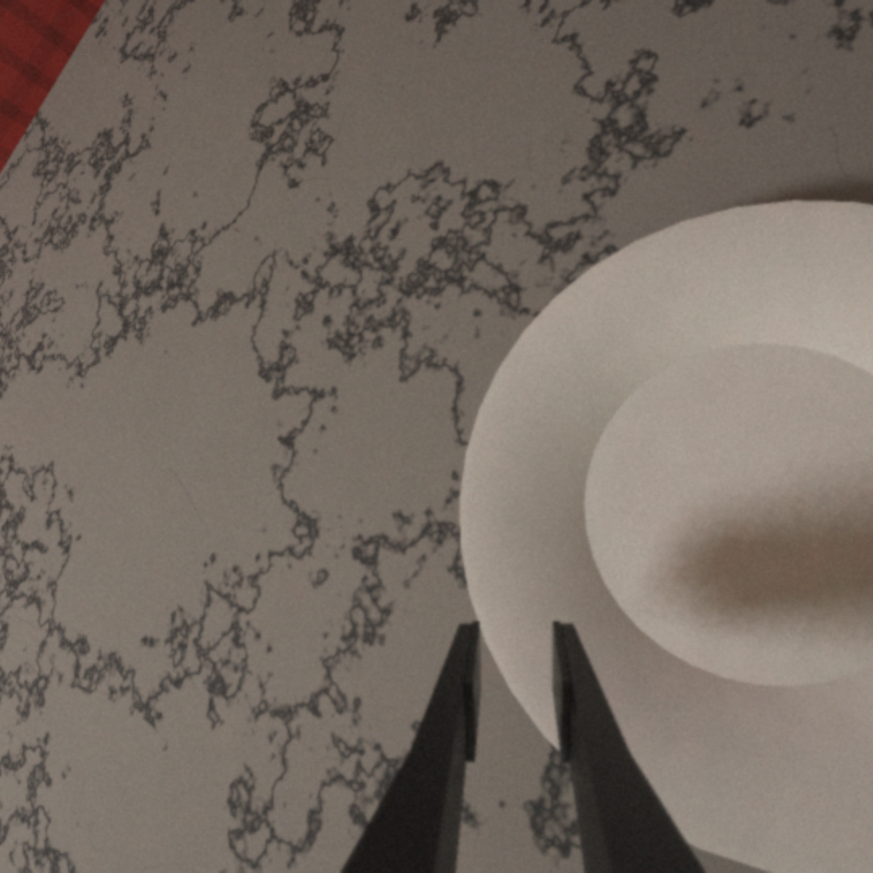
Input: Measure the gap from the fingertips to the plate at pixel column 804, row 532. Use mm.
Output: Close to 69 millimetres.
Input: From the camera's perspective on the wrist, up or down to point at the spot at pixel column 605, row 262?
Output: The answer is up.
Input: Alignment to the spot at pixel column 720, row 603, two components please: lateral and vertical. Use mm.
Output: Approximately 47 millimetres right and 5 millimetres up.
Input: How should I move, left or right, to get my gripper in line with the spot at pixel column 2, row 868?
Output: Looks like left.
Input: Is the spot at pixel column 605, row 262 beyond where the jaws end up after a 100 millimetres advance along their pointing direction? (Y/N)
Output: N
